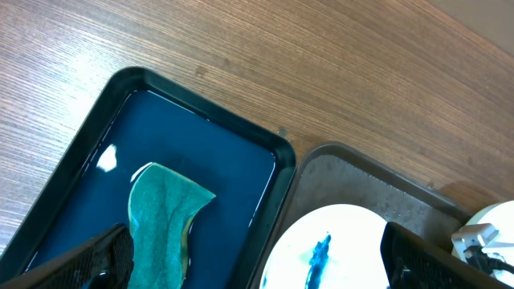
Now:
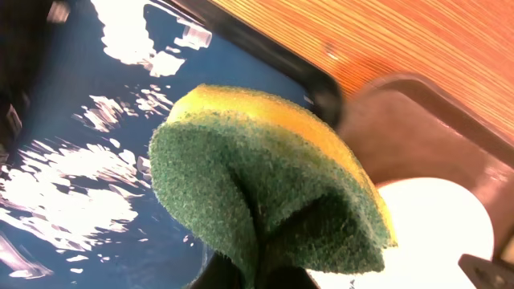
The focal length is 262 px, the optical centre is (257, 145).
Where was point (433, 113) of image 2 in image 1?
[358, 168]
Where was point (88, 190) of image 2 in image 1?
hidden
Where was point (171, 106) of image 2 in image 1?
hidden
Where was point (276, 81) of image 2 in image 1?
[251, 153]
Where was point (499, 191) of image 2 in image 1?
[425, 223]
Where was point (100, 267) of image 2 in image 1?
out of view
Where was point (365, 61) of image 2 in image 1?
[307, 138]
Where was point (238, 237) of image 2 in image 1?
moved
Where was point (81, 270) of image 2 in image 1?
out of view
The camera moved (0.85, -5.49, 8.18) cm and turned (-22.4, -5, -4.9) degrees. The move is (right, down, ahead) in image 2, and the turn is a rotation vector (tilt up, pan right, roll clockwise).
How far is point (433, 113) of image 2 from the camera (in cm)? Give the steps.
Same point in image 1: (358, 168)
Lens distortion: small
Corrected for the turn = (358, 168) rotated by (22.4, 5, 4.9) degrees = (392, 72)
Disparity in x = 392 - 433 = -41 px
Pixels from centre = 392 - 257 = 135 px
Depth = (focal length × move right - pixels from centre × move ahead) / disparity = (262 × 0.85 - 135 × 8.18) / (-41) = (222.7 - 1104.3) / (-41) = -881.6 / (-41) = 21.5 cm
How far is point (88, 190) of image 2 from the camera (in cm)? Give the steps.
Same point in image 1: hidden, so can't triangulate
Estimated depth ≈ 18.3 cm
